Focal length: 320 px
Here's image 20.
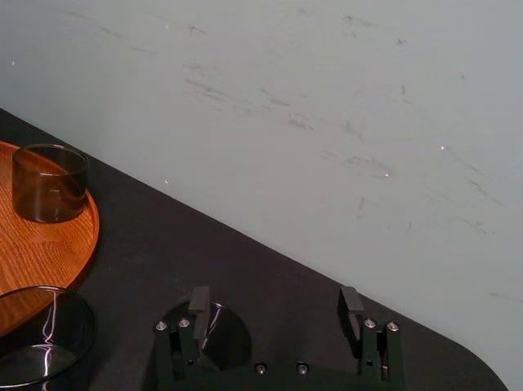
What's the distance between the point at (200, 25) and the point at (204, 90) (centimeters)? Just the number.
7.4

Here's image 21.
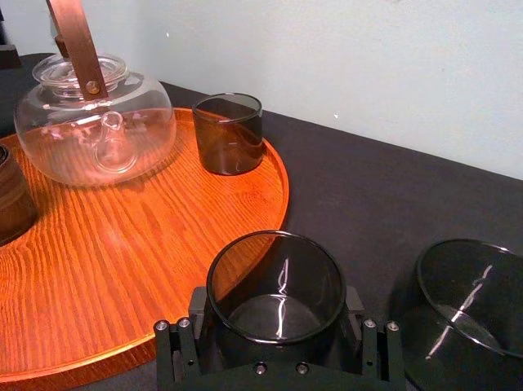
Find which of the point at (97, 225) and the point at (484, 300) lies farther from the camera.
point at (97, 225)

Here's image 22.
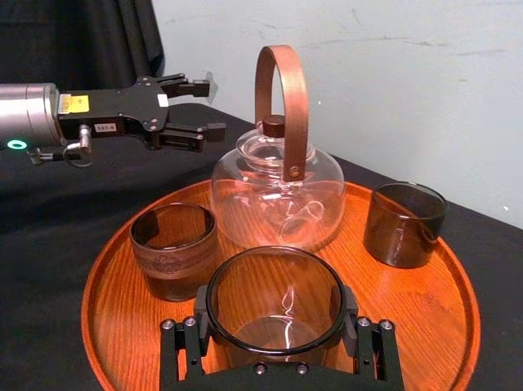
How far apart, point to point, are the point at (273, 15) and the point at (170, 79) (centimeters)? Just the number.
29.1

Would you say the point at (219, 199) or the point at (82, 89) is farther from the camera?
point at (82, 89)

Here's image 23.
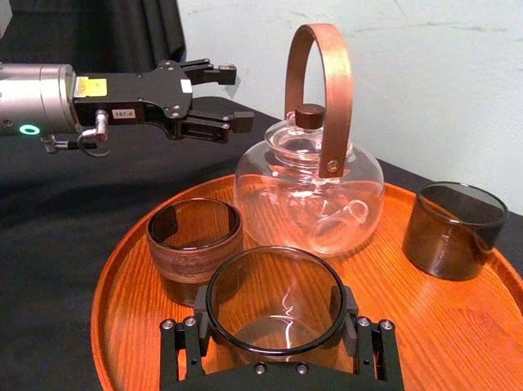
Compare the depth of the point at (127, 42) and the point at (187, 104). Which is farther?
point at (127, 42)

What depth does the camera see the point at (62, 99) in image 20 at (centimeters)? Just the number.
47.7

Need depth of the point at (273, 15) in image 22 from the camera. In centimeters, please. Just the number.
55.0

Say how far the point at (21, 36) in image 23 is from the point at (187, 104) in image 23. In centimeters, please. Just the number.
73.2

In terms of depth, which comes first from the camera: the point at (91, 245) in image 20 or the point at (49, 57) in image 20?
point at (91, 245) in image 20

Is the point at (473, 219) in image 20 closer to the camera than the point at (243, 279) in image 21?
no

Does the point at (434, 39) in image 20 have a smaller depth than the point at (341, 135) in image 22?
yes

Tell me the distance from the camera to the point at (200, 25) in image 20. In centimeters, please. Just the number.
38.4

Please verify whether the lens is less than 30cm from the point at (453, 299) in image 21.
yes

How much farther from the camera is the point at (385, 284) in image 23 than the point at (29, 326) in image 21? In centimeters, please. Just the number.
7.0

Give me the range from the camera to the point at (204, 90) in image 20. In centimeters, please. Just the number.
40.9

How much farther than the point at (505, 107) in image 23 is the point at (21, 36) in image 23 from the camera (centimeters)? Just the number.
39.5

